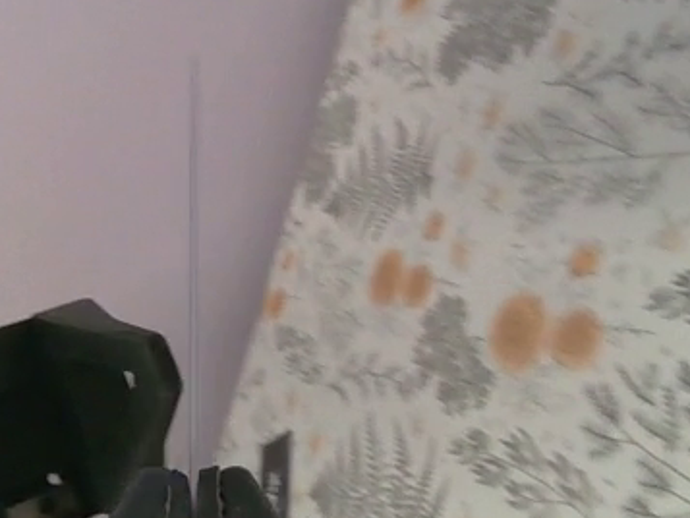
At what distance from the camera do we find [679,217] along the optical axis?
38.6 centimetres

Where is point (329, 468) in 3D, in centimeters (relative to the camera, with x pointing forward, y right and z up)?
(58.5, -1.3, -14.3)

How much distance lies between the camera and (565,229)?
0.445 metres

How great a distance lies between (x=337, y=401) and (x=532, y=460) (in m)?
0.202

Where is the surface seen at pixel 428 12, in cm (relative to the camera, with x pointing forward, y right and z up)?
(63.8, 6.0, 18.6)

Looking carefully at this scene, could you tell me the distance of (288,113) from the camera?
0.799 meters

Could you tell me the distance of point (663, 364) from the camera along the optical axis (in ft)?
1.225

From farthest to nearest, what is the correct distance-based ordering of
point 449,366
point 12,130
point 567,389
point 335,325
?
point 12,130
point 335,325
point 449,366
point 567,389

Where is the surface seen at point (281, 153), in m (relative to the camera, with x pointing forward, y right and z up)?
(0.799, -0.063, 0.101)

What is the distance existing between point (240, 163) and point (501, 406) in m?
0.411

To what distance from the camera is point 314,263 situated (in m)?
0.697

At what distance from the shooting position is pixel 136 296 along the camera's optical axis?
2.466 feet

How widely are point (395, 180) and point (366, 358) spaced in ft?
0.425

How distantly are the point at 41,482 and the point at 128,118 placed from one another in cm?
53.2

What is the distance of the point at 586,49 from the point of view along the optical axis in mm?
468

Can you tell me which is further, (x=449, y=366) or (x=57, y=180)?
(x=57, y=180)

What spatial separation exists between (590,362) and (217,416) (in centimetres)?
45.9

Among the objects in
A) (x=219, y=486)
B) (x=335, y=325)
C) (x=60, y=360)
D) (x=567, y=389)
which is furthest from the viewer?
(x=335, y=325)

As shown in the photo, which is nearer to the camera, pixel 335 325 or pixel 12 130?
pixel 335 325

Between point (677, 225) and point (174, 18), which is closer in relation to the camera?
point (677, 225)

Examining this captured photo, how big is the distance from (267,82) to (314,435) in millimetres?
346

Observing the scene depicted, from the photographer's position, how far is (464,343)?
1.612 ft

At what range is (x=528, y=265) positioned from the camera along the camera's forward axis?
0.463 m
